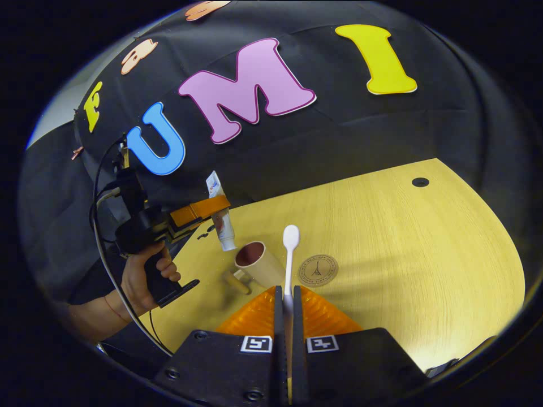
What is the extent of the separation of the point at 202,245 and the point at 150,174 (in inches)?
17.06

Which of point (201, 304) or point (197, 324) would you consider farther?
point (201, 304)

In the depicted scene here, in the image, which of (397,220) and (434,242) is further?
(397,220)

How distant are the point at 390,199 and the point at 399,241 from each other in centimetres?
16.2

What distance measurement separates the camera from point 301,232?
48.6 cm

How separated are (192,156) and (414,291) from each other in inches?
29.67

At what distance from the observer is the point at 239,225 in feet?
2.29

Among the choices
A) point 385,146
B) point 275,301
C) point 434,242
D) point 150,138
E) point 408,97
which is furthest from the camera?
point 150,138

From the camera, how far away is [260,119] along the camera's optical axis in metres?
0.49

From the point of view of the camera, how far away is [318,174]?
0.61 m

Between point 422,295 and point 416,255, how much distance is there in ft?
0.31

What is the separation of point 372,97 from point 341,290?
558 mm

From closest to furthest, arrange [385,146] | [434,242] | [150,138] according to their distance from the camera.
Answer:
[434,242], [385,146], [150,138]

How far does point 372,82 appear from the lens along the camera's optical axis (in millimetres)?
340

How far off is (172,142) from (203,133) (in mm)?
142

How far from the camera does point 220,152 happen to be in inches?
22.99

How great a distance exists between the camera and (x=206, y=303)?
400 millimetres

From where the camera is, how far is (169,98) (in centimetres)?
43.9

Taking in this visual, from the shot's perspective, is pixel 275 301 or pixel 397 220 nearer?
pixel 275 301

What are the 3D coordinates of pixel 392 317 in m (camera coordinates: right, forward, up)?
(0.184, 0.180, -0.200)

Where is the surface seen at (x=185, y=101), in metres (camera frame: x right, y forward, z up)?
(-0.278, 0.449, 0.371)

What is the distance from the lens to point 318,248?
40.4 centimetres

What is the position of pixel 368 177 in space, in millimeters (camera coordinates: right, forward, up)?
(326, 547, 103)
